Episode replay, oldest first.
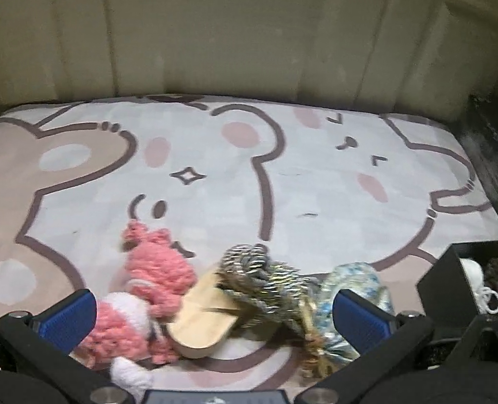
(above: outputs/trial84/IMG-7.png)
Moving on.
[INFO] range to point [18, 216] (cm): 32.7
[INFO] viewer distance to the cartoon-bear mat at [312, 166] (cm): 42.5
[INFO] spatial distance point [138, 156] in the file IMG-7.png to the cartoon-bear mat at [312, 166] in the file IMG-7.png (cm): 20.4
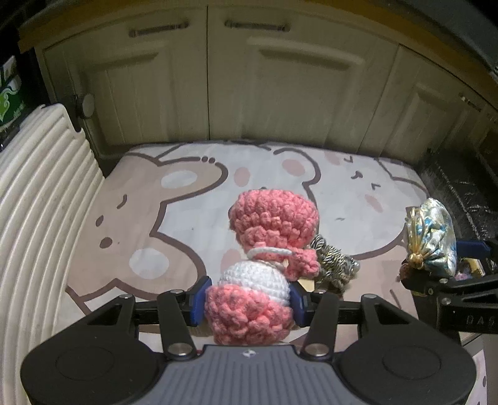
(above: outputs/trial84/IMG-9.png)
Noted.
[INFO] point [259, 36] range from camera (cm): 29.1
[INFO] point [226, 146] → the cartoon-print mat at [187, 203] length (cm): 16.2
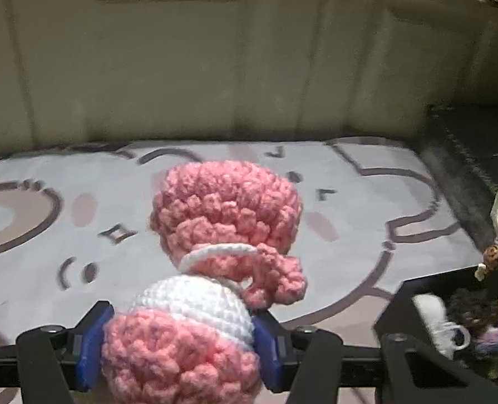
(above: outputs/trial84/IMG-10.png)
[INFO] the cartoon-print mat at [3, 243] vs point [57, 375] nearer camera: point [57, 375]
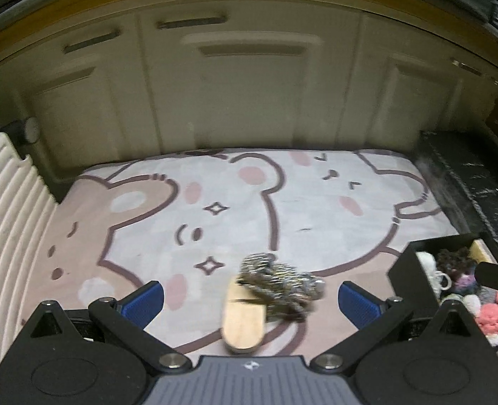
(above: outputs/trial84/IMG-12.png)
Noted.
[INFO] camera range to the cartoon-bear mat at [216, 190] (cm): 43.2
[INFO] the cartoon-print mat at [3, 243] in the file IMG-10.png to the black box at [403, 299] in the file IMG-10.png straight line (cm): 39.1
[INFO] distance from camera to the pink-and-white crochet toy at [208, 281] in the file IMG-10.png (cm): 13.2
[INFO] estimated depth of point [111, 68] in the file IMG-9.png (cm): 30.4
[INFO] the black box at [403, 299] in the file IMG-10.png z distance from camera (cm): 33.0
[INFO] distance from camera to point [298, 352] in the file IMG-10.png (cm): 10.8
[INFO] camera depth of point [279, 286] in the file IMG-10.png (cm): 13.9
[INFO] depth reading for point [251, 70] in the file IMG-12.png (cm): 40.1
